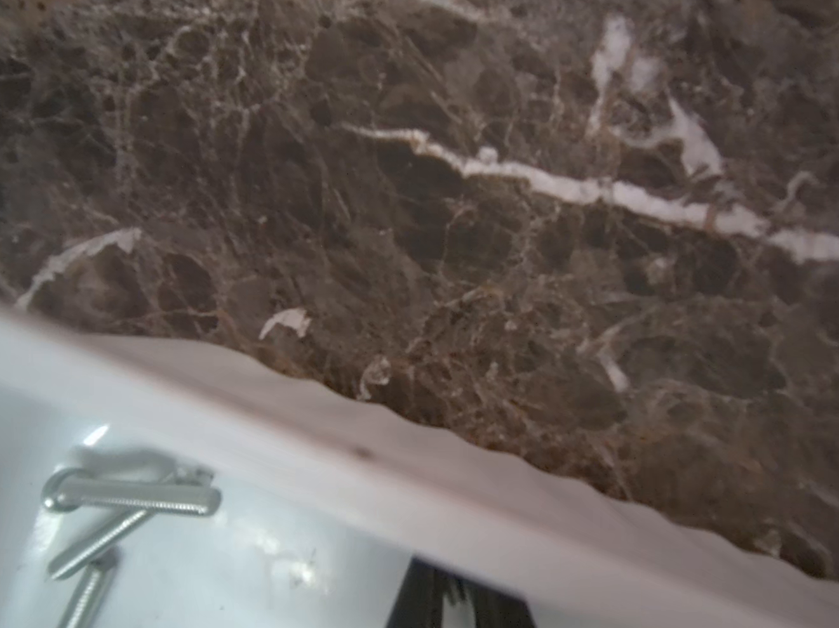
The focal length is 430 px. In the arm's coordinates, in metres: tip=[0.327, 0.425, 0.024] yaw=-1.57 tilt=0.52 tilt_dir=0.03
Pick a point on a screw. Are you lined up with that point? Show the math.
Screw: at (70, 490)
Going straight down, the gripper lands at: (455, 545)
Gap right in the picture ≈ -0.087 m
Gap up in the picture ≈ 0.015 m
Picture right, in the arm's axes = (cos(yaw), sin(yaw)) = (cos(-1.57), sin(-1.57)) = (0.001, -1.000)
Picture up, in the arm's axes = (-sin(yaw), cos(yaw)) = (1.000, 0.001)
Move = gap right × picture right + gap up × picture up = -0.087 × (0.001, -1.000) + 0.015 × (1.000, 0.001) = (0.015, 0.087) m
Target = tip + move = (0.327, 0.425) + (0.015, 0.087) = (0.342, 0.512) m
Distance to move = √(0.015² + 0.087²) = 0.088 m
Lined up (within 0.02 m)? 0.088 ≥ 0.02, so no
